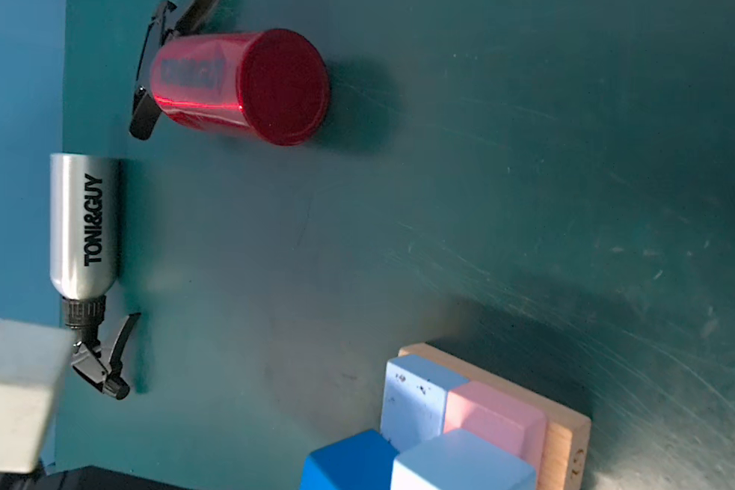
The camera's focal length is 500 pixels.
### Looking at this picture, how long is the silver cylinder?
11.1 centimeters.

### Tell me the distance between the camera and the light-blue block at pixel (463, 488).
12.9 centimeters.

